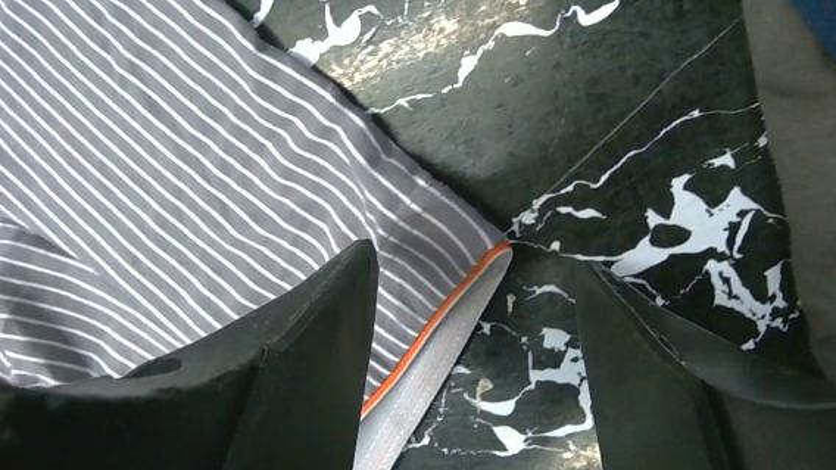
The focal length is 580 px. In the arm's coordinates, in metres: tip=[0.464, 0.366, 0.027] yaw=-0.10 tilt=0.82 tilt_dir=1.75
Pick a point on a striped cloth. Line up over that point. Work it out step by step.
Striped cloth: at (184, 173)
Where the gripper would land: (478, 263)
Error right in the image ≈ -0.104 m
Error up in the image ≈ 0.024 m
Image right, in the arm's axes = (cos(yaw), sin(yaw)) = (cos(-0.10), sin(-0.10)) = (0.995, -0.100)
Image up, in the arm's axes = (-sin(yaw), cos(yaw)) = (0.100, 0.995)
Move = error right × image right + error up × image up = -0.104 × (0.995, -0.100) + 0.024 × (0.100, 0.995) = (-0.101, 0.034) m
New position = tip + move = (0.464, 0.366) + (-0.101, 0.034) = (0.363, 0.400) m
Length of the move = √((-0.101)² + 0.034²) = 0.107 m
Lined up to begin with (within 0.02 m)? 0.107 ≥ 0.02, so no
